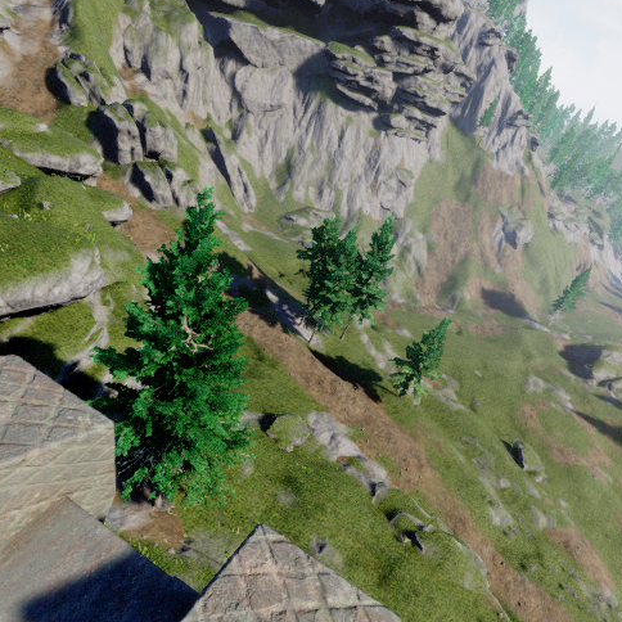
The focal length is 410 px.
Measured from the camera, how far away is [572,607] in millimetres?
28911

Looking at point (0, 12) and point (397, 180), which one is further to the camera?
point (397, 180)

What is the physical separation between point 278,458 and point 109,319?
12803mm

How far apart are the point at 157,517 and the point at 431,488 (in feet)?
76.8

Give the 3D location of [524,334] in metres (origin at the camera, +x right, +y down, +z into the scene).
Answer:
(38.14, 4.39, 72.32)

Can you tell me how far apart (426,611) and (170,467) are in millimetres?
15284

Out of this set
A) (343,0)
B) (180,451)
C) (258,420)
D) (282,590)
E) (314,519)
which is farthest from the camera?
(343,0)

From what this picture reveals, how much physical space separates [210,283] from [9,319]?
12932 mm

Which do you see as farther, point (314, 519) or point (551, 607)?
point (551, 607)

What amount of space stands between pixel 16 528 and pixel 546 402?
67.3m

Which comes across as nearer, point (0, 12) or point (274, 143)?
point (0, 12)

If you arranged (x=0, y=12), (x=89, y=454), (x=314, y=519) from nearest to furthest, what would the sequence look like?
(x=89, y=454) < (x=314, y=519) < (x=0, y=12)

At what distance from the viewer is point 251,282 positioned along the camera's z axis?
1767 inches

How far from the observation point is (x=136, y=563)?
329 centimetres

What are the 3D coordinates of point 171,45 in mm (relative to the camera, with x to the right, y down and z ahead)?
(-20775, -39467, 64382)

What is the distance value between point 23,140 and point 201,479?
3018 cm

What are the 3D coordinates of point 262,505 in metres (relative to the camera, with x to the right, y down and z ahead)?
(-2.61, 10.63, 21.84)

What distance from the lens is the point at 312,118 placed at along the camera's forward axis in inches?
3031

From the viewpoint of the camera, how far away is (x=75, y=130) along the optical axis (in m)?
45.3

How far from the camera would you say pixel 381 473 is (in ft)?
105

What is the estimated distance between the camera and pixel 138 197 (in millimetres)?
44707

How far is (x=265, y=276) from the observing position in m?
46.9

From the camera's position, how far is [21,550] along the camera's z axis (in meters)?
3.17
